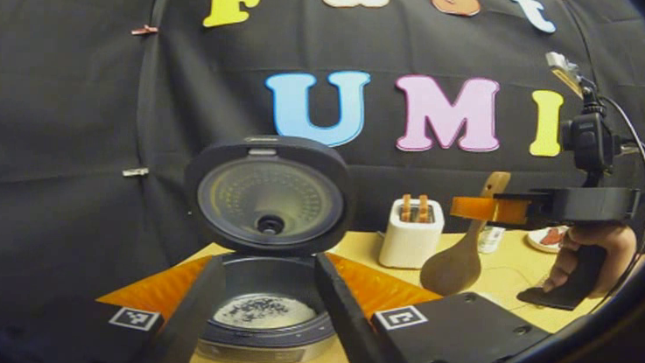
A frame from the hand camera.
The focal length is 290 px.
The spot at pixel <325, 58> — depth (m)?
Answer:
0.841 meters.
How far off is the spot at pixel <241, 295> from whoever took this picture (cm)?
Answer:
45.8 centimeters.
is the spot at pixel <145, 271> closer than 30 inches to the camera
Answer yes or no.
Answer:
No.
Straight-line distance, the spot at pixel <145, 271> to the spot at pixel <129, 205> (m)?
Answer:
0.380 meters.
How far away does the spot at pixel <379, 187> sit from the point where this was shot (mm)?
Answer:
908 millimeters.
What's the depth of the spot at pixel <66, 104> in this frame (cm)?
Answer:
60.3 centimeters.
